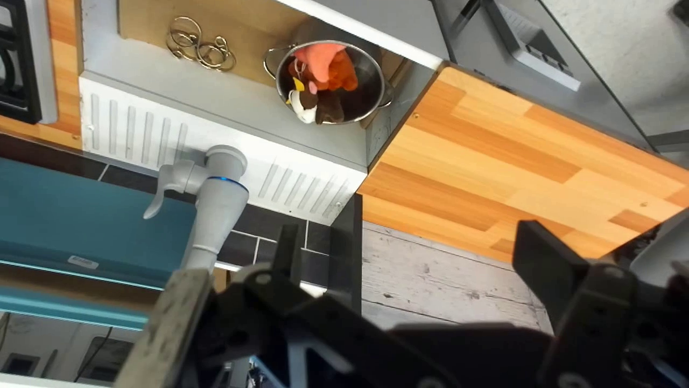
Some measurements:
How far is the point at 394,74 from me, looking through this camera? In millimetres, please. No need to be exact.
463 mm

Which one is less deep in the scene, the point at 616,237 or the point at 276,118?
The point at 276,118

Of the two, the point at 69,285 and the point at 571,48, which is closest to the camera?
The point at 69,285

Determine whether the point at 220,166 or the point at 63,259 is closer to the camera.
The point at 63,259

I'd like to know the distance between the point at 571,48 and the point at 63,259. In millimetres, please. No need to be exact.
739 mm

